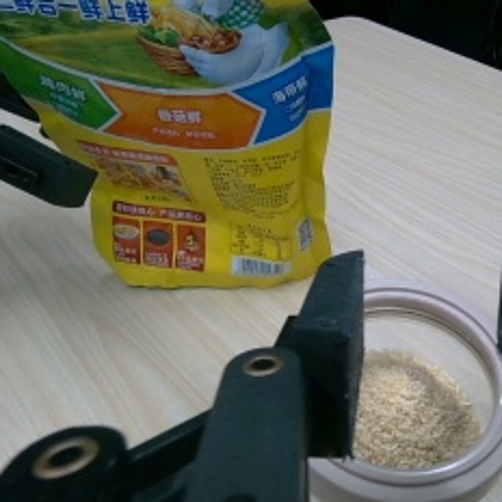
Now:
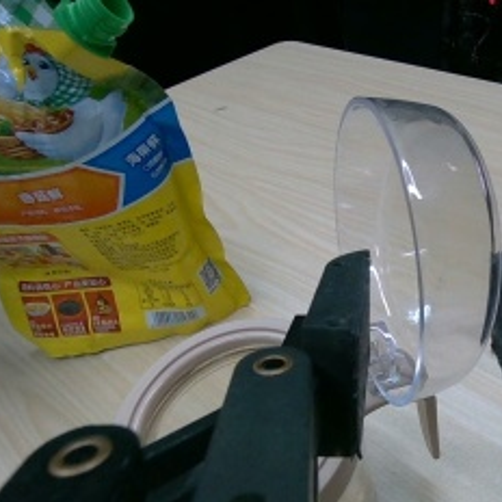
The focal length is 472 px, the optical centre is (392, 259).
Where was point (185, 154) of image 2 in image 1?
[323, 103]
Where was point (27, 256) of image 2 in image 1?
[135, 175]
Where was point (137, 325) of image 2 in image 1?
[221, 268]
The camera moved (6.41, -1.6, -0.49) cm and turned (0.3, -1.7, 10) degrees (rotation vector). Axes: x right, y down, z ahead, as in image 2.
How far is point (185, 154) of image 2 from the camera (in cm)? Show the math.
In image 1: (323, 103)
Lens distortion: small
Without the rotation = (323, 103) rotated by (-0.3, 1.7, -10) degrees = (312, 119)
Disparity in x = 312 - 185 = 127 px
Pixels from centre = 312 - 392 = -80 px
Depth = (focal length * move right - pixels from centre * move ahead) / disparity = (472 * 6.41 - (-80) * (-0.49)) / 127 = (3025.52 - 39.2) / 127 = 2986.32 / 127 = 23.5 cm
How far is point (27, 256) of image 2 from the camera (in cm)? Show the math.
In image 1: (135, 175)
Lens distortion: too large to triangulate
Estimated depth ≈ 24.6 cm
